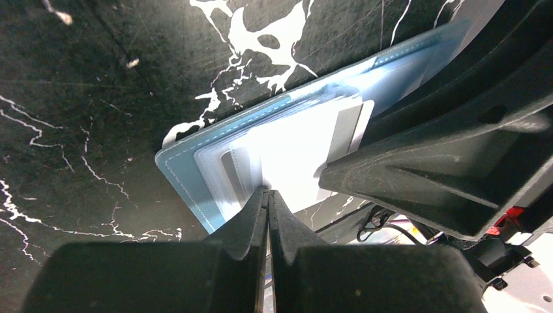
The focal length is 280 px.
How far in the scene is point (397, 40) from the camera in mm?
128

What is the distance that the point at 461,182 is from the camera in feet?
0.43

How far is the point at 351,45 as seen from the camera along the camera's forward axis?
0.378 ft

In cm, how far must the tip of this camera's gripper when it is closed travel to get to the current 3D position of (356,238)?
36.2

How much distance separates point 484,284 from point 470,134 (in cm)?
31.2

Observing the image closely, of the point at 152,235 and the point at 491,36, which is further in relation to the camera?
the point at 152,235

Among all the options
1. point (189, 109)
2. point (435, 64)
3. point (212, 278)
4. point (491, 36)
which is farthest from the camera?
point (435, 64)

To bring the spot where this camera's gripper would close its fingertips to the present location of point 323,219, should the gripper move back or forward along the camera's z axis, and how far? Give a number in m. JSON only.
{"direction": "forward", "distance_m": 0.144}

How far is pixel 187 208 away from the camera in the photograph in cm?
14.6

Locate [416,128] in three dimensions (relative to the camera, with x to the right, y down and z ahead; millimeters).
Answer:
(66, -14, 127)

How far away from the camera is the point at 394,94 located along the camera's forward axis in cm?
14.8

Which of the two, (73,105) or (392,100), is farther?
(392,100)

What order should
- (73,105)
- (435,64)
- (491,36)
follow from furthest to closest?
(435,64)
(491,36)
(73,105)

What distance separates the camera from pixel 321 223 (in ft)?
0.99

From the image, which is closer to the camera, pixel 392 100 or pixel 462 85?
pixel 462 85

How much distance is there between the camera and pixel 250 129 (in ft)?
0.38

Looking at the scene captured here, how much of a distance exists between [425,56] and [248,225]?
4.74 inches

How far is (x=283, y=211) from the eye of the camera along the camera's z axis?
4.16 inches

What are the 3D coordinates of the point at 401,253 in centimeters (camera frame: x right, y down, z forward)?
(1.5, 1.1, 3.3)

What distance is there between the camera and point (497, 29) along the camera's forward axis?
122mm

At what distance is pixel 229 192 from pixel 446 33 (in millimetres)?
133

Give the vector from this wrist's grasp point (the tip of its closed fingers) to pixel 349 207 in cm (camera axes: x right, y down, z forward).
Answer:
(8.6, 3.4, 15.3)

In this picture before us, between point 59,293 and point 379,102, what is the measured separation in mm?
147

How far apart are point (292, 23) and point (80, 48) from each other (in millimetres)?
62

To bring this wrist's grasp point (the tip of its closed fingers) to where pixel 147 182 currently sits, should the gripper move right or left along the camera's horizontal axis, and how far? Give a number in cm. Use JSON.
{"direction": "left", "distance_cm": 4.9}

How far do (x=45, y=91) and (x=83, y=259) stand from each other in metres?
0.06

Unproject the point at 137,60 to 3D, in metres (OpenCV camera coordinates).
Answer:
(-0.037, -0.027, 0.077)
